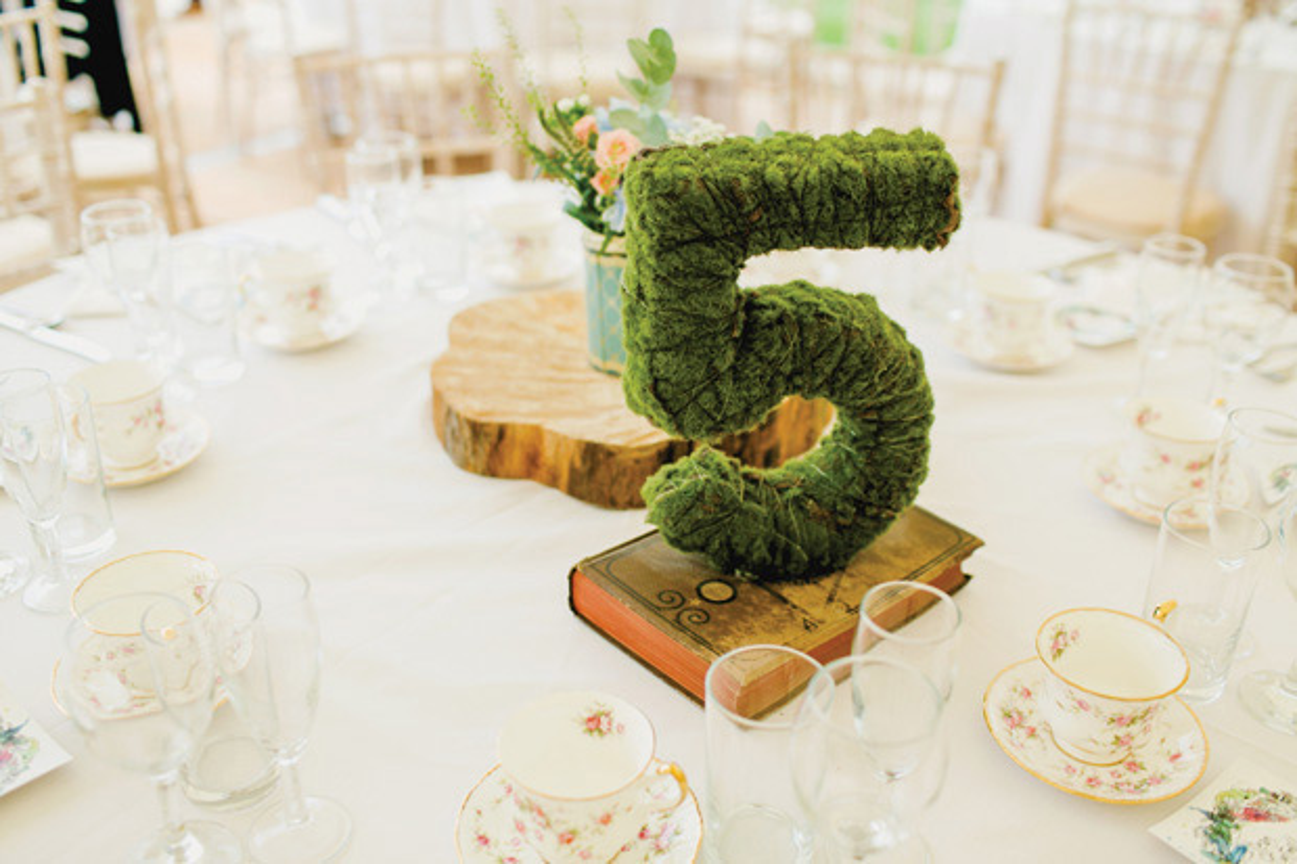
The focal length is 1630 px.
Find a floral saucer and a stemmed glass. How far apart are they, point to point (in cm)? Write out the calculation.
Floral saucer: at (1080, 777), depth ≈ 93.9 cm
Stemmed glass: at (1166, 296), depth ≈ 129.1 cm
Offset in the image plane ≈ 34.5 cm
Depth offset = 129.1 − 93.9 = 35.2 cm
Straight-line distance = √(offset in the image plane² + depth offset²) = √(34.5² + 35.2²) = 49.3 cm
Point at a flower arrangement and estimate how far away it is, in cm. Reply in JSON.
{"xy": [599, 128], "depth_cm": 119.4}
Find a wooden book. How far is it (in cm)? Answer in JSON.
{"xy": [754, 611], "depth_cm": 101.9}
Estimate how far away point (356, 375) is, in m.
1.352
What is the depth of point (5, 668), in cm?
101.2
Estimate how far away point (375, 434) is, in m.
1.270
